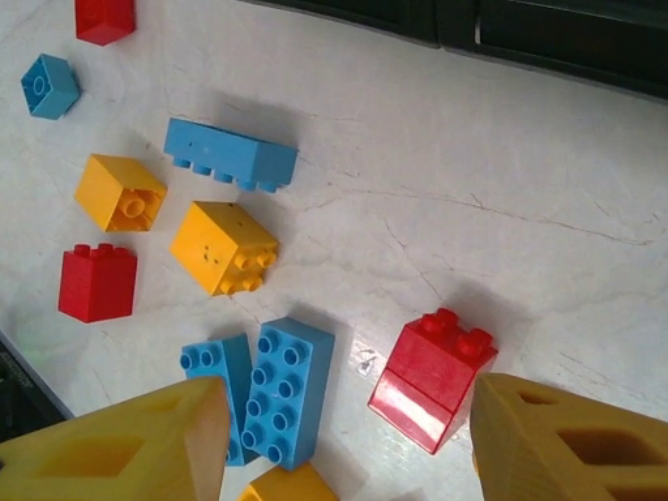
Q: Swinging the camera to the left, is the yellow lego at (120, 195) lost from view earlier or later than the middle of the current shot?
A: later
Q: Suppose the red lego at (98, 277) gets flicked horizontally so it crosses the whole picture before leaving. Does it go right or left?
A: right
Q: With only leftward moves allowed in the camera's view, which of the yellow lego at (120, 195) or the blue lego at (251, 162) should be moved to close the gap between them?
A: the blue lego
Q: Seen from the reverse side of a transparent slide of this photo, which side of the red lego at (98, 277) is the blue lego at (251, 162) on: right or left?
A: left
